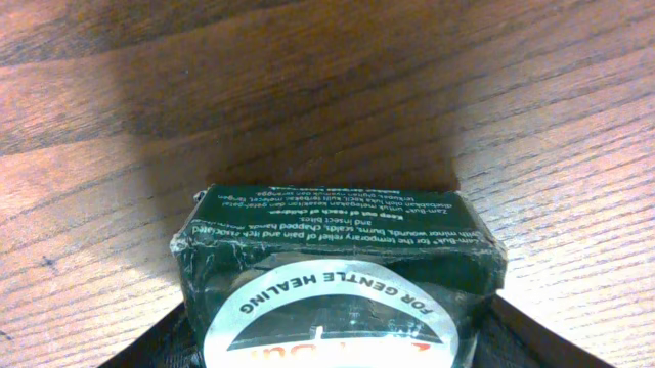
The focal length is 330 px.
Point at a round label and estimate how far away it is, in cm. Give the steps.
Pixel: (308, 279)
Endpoints: (217, 313), (447, 313)
Size in the image = 447 - 217 = 230 px
Physical size ≈ 4.5 cm
Distance = focal length × physical size / size in the image = 330 × 4.5 / 230 = 6.5 cm
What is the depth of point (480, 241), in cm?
6.4
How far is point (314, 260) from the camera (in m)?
0.060
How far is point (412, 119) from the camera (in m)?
0.075
